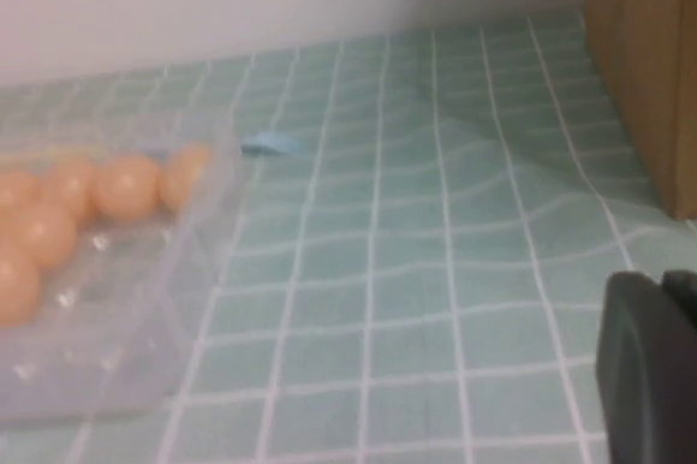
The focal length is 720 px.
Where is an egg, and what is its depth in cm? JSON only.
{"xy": [126, 196], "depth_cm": 49.5}
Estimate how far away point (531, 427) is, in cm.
31.7
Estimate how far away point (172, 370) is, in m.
0.375
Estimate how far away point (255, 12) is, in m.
0.774
